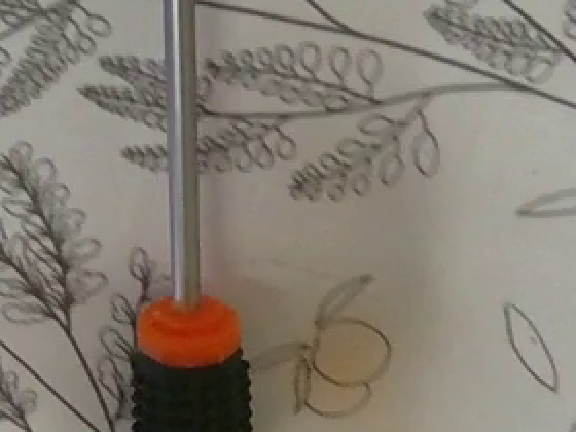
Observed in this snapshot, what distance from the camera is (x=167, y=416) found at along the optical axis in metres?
0.09

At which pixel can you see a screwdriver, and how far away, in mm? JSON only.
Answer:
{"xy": [190, 416], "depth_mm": 85}

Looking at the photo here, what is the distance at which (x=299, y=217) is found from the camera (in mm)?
90

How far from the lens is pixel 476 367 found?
100 mm

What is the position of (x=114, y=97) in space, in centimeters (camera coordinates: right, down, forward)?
(-1.8, -1.2, 8.2)

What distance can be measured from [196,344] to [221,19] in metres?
0.03

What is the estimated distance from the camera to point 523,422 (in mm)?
104

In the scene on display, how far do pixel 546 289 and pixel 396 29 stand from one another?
0.118 ft

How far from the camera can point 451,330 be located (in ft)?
0.32

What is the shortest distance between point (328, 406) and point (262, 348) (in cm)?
1.2

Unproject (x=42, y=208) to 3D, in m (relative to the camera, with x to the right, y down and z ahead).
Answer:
(-0.027, -0.001, 0.085)

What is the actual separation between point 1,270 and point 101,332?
14 mm

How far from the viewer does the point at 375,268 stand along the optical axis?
3.68 inches

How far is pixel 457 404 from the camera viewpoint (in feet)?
0.33

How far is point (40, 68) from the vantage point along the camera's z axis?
3.14 inches
